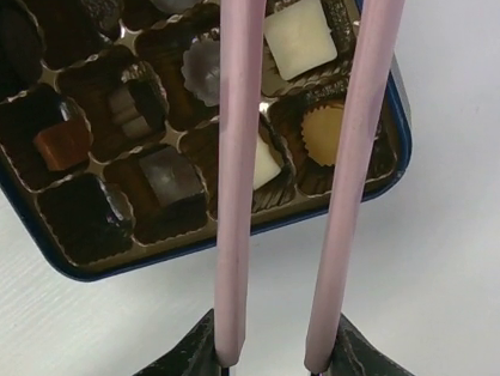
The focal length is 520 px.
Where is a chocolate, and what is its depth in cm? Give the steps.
Position in the image: (16, 29)
Opposite edges: (7, 8), (36, 81)
Size in the image = √((36 − 7)² + (81 − 8)²) = 79 px
Real size ≈ 3.2 cm
Depth = focal length × real size / size in the image = 520 × 3.2 / 79 = 21.1 cm
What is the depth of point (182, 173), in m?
0.24
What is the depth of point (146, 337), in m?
0.33
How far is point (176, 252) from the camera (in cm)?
24.5
